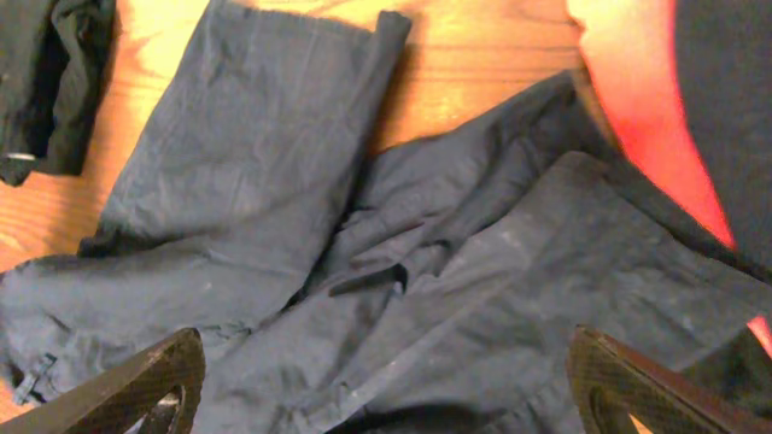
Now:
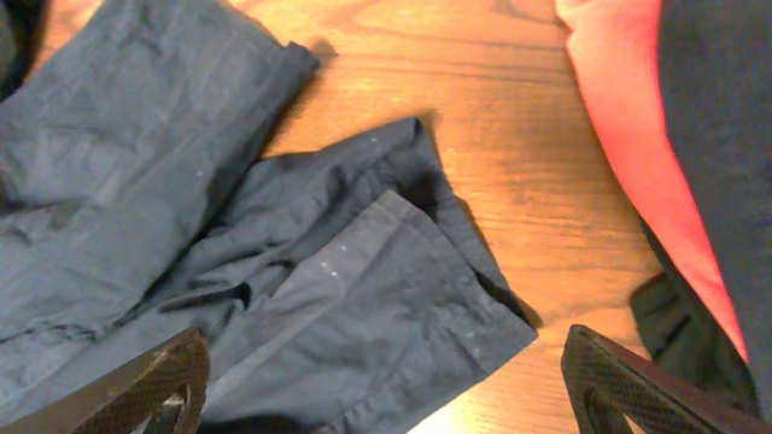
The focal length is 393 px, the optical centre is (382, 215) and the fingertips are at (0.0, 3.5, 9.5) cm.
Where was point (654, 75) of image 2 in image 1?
[670, 67]
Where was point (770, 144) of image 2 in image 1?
out of view
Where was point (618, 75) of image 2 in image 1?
[631, 69]
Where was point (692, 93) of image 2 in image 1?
[712, 84]
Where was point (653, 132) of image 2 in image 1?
[672, 125]
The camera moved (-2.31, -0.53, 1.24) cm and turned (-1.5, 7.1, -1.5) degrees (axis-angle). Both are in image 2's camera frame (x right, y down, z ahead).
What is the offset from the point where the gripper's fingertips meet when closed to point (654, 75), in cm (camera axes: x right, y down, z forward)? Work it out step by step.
Match in image 1: (670, 67)
Lens distortion: small
With the camera's turn undone = (670, 67) rotated by (1.5, -7.1, 1.5) degrees = (607, 74)
Parallax in x = 607 - 654 = -47 px
Pixels from centre = 607 - 382 = 225 px
Depth = (focal length * move right - pixels from centre * move ahead) / parallax = (393 * (-2.31) - 225 * 1.24) / (-47) = (-907.83 - 279) / (-47) = -1186.83 / (-47) = 25.3 cm
Right of the camera ~ 17.8 cm
Down from the camera ~ -9.1 cm
From the fingertips = (right, down, depth) - fingertips = (17.8, -9.1, 25.3) - (0.0, 3.5, 9.5) = (17.8, -12.6, 15.8) cm
Would the fingertips close on that exact spot? no
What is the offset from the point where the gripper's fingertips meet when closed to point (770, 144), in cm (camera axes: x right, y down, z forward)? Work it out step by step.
Match in image 1: out of view, so can't triangulate
Depth ~ 22.0 cm
Right of the camera ~ 22.0 cm
Down from the camera ~ -4.0 cm
From the fingertips = (right, down, depth) - fingertips = (22.0, -4.0, 22.0) - (0.0, 3.5, 9.5) = (22.0, -7.5, 12.5) cm
Would the fingertips close on that exact spot? no
